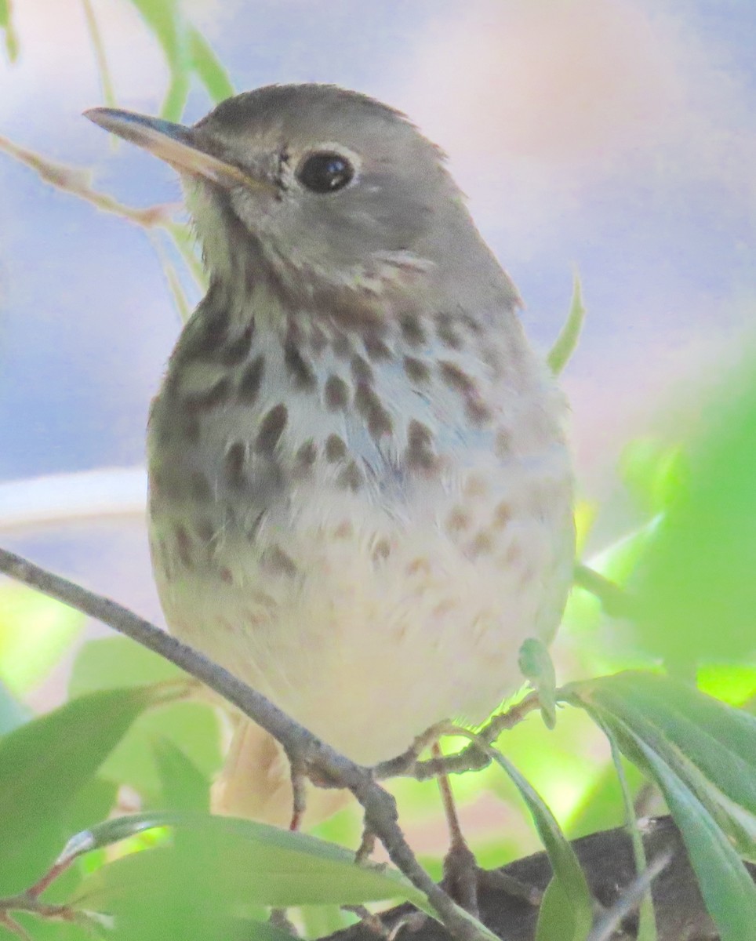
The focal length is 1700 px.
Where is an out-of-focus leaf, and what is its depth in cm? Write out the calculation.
Position in the image: (244, 866)
Endpoints: (97, 844), (425, 898)
Apparent span = √((425 - 97)² + (898 - 844)²) = 332 px
Real span ≈ 3.7 cm
Depth = focal length · real span / apparent span = 1700 · 3.7 / 332 = 18.9 cm
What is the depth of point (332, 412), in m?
0.240
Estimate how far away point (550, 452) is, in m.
0.250
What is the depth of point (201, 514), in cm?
24.1
